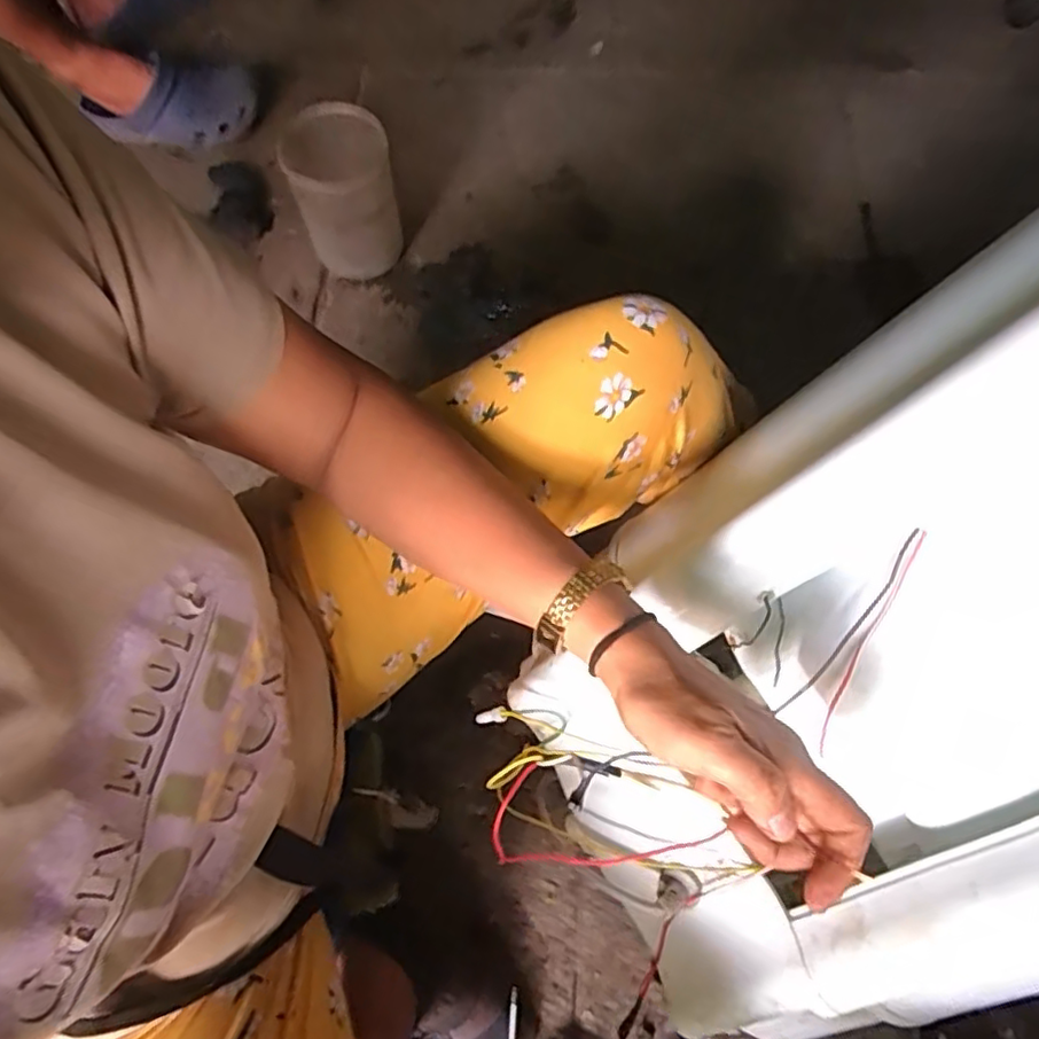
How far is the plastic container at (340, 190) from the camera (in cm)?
93.0
